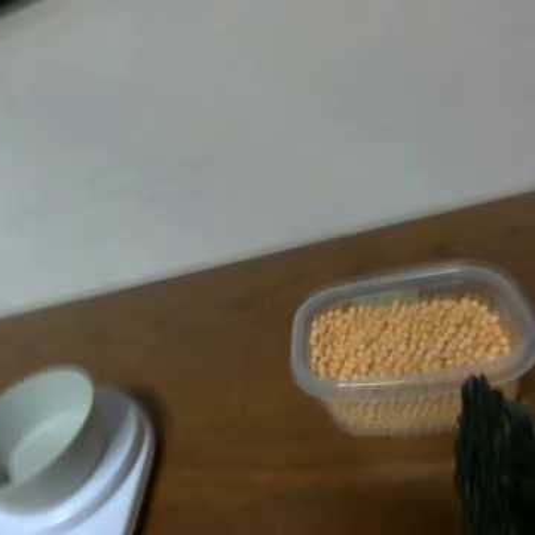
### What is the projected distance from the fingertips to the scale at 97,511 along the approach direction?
The approach-axis offset between the TCP and the scale at 97,511 is 6.8 in.

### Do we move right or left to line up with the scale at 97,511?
The scale at 97,511 is positioned to the gripper's left.

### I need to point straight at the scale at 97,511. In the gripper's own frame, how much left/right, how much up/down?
In the gripper frame, pointing the fingers straight at the scale at 97,511 calls for a shift of 3.3 in to the left and 9.4 in down.

